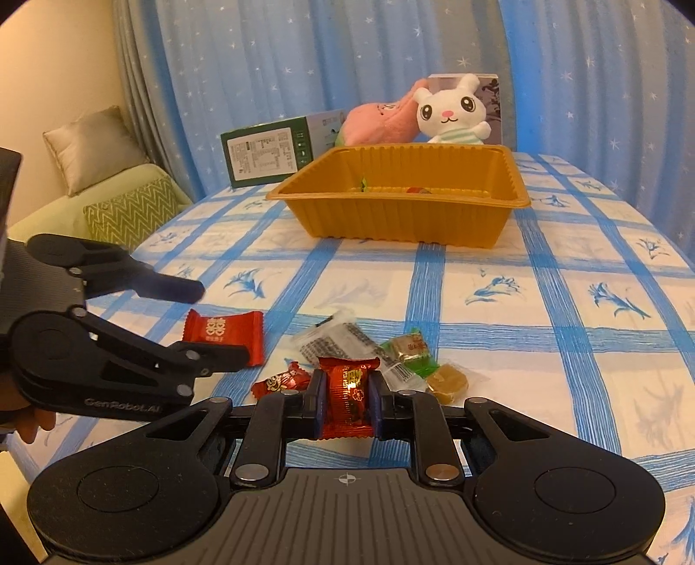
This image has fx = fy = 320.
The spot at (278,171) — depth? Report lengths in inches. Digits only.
24.4
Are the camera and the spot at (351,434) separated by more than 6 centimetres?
Yes
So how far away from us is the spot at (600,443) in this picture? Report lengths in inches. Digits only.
5.1
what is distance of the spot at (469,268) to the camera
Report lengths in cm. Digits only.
29.2
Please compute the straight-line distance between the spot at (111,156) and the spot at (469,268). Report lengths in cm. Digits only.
155.6
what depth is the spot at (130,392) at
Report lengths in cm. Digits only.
10.6
